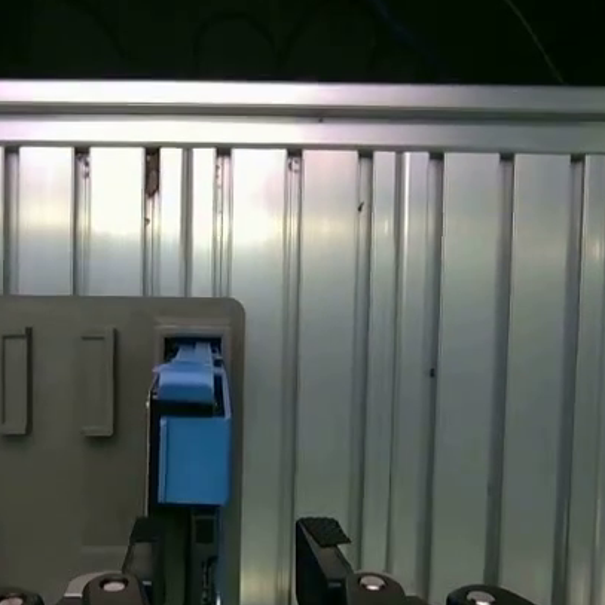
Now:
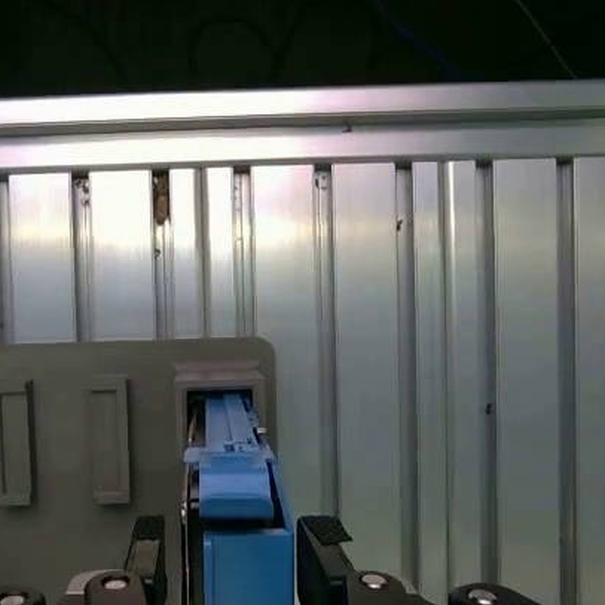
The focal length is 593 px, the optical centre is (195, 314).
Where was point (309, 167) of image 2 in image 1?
[283, 151]
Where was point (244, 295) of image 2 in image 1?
[221, 263]
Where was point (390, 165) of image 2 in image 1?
[353, 153]
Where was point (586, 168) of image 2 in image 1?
[525, 164]
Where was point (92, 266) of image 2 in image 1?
[89, 231]
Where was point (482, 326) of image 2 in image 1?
[428, 299]
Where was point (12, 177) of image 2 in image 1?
[22, 149]
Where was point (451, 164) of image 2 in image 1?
[407, 154]
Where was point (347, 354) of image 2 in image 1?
[308, 318]
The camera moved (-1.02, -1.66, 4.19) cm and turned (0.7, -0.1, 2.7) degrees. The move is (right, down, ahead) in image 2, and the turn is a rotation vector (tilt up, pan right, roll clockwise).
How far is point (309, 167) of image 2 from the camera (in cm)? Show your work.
Match in image 1: (283, 151)
Lens distortion: small
Corrected for the turn = (283, 151) rotated by (-0.7, 0.1, -2.7) degrees = (276, 155)
Shift in x = 276 - 309 = -33 px
Pixels from centre = 276 - 195 = 81 px
Depth = (focal length × move right - pixels from centre × move ahead) / shift = (593 × (-1.02) - 81 × 4.19) / (-33) = (-604.86 - 339.39) / (-33) = -944.25 / (-33) = 28.6 cm
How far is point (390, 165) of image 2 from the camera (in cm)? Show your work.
Match in image 1: (353, 153)
Lens distortion: small
Corrected for the turn = (353, 153) rotated by (-0.7, 0.1, -2.7) degrees = (346, 153)
Shift in x = 346 - 390 = -44 px
Pixels from centre = 346 - 195 = 151 px
Depth = (focal length × move right - pixels from centre × move ahead) / shift = (593 × (-1.02) - 151 × 4.19) / (-44) = (-604.86 - 632.69) / (-44) = -1237.55 / (-44) = 28.1 cm
